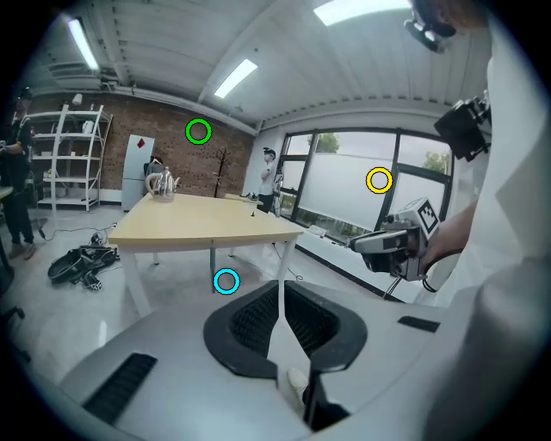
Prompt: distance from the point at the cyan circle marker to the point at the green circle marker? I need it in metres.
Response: 3.4 meters

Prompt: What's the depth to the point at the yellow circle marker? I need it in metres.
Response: 1.7 meters

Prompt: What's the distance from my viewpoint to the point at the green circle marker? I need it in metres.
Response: 2.5 meters

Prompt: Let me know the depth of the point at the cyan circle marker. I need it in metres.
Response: 1.2 meters

